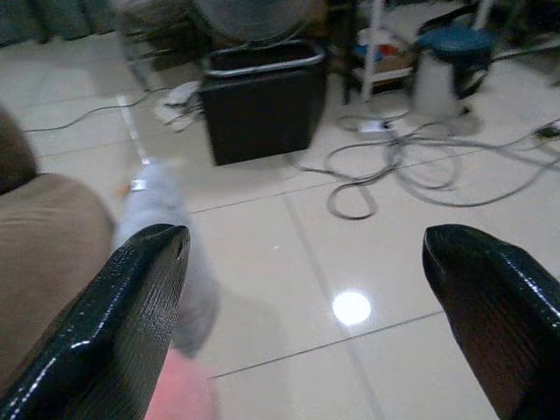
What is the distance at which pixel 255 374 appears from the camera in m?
0.783

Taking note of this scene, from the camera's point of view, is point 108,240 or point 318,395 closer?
point 108,240

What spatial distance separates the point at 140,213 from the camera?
0.631m

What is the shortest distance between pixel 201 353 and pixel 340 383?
1.044 feet

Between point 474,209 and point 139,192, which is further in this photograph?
point 474,209

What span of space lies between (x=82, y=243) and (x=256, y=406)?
473 millimetres

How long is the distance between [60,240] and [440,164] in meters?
1.152

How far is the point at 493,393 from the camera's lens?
0.247 ft

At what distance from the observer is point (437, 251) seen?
94 mm

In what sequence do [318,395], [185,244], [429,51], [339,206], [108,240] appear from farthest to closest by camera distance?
[429,51]
[339,206]
[318,395]
[108,240]
[185,244]

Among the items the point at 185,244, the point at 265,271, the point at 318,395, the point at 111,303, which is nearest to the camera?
the point at 111,303

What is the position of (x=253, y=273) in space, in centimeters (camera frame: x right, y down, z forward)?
(-7.0, 18.0, 96.5)

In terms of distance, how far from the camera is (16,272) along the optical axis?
1.784ft

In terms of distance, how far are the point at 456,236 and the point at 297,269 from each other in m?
0.889

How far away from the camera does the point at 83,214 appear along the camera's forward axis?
2.187 ft

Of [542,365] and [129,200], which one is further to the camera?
[129,200]

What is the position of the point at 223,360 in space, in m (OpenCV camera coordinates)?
(-0.126, 0.348, 0.809)

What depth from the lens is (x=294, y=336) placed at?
0.837 metres

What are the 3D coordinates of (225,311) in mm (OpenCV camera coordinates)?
(-135, 260, 892)

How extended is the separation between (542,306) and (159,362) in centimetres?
7.8

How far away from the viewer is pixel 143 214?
0.630m

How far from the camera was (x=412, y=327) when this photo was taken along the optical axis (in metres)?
0.835

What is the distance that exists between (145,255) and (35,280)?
0.582 metres
